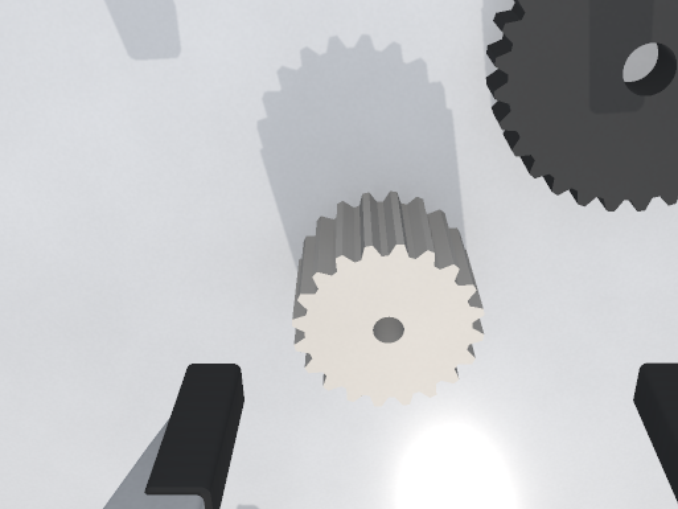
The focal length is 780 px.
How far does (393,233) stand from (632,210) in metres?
0.054

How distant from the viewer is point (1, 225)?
0.163 meters

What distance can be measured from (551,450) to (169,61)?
12.6 centimetres

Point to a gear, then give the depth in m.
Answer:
[379, 286], 0.142 m

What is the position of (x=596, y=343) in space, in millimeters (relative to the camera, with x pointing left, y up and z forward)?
(-58, -20, 176)

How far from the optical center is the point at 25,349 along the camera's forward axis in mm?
178

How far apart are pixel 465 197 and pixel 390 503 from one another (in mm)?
86

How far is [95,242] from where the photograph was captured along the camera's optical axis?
0.165 m

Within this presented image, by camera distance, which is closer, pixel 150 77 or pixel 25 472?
pixel 150 77

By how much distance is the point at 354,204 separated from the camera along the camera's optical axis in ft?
0.526

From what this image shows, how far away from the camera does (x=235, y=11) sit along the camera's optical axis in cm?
14.3

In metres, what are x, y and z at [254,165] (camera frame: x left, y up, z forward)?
(0.017, 0.018, 0.157)

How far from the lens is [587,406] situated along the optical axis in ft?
0.604

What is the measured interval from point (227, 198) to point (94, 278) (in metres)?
0.035

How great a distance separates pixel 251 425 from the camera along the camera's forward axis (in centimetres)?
18.7

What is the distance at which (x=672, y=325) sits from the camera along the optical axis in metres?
0.173

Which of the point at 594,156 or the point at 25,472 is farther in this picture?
the point at 25,472
